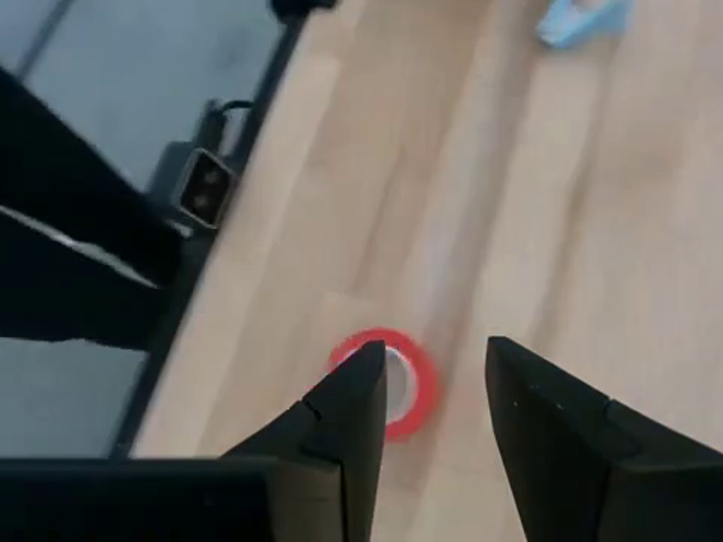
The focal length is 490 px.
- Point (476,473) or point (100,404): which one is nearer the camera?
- Point (476,473)
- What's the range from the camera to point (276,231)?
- ~337 millimetres
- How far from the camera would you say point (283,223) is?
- ~337 millimetres
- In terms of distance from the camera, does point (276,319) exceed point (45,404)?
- Nope
